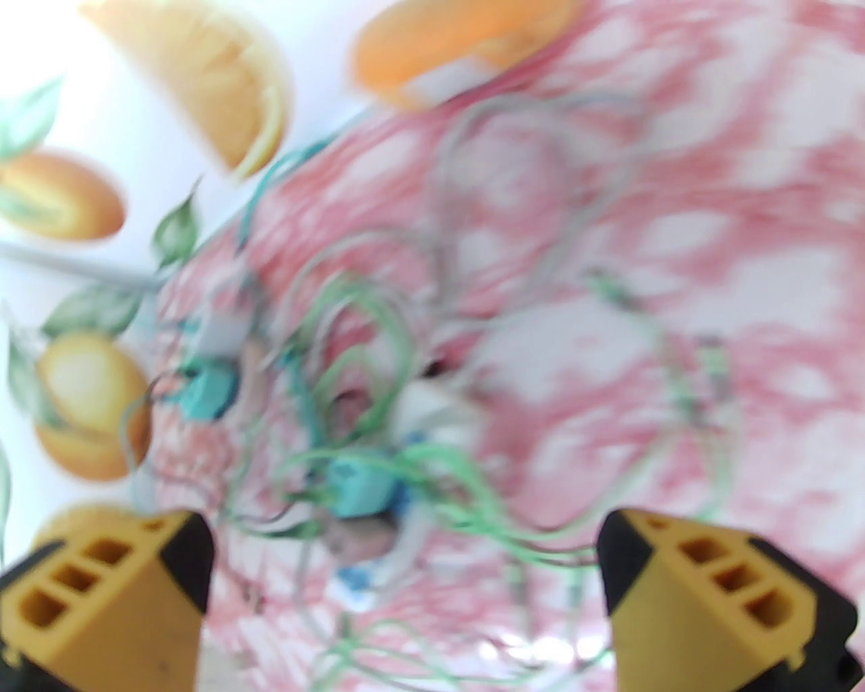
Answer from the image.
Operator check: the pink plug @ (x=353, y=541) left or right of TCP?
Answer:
left
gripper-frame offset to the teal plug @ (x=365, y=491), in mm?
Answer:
left 28 millimeters, down 138 millimeters, forward 142 millimeters
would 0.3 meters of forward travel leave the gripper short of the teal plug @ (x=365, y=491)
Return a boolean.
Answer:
false
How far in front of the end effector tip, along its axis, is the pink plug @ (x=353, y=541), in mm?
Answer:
approx. 117 millimeters
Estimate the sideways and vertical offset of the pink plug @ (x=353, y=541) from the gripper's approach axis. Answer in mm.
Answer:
left 36 millimeters, down 162 millimeters
